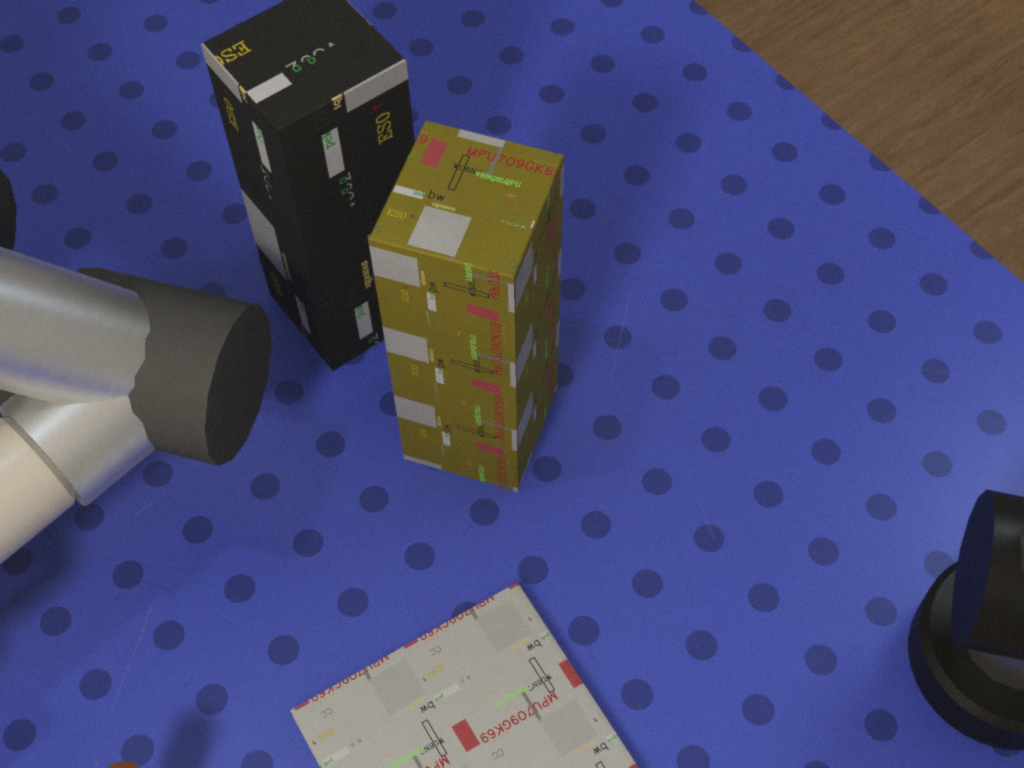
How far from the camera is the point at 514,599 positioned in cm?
76.5

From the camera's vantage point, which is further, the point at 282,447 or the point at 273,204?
the point at 282,447

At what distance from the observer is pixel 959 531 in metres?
0.795

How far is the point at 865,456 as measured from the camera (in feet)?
2.691

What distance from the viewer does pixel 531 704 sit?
735 millimetres

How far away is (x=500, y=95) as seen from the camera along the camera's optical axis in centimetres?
96.6

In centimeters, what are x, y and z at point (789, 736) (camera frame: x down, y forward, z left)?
(18.2, 73.6, -14.3)

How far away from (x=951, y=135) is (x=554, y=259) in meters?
1.546

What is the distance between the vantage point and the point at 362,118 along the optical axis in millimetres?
702

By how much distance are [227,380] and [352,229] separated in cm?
12.6

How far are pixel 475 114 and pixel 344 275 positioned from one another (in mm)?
218

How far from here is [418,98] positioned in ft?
3.168

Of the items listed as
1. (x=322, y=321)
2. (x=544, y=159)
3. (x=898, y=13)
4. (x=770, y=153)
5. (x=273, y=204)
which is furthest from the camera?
(x=898, y=13)

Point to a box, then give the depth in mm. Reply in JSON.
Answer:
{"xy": [471, 300], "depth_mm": 658}

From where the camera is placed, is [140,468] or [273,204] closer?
[273,204]

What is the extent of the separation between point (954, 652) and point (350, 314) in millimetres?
375

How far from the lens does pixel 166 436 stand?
678 millimetres

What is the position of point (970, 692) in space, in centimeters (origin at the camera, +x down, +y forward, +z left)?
(15.3, 71.1, -22.8)
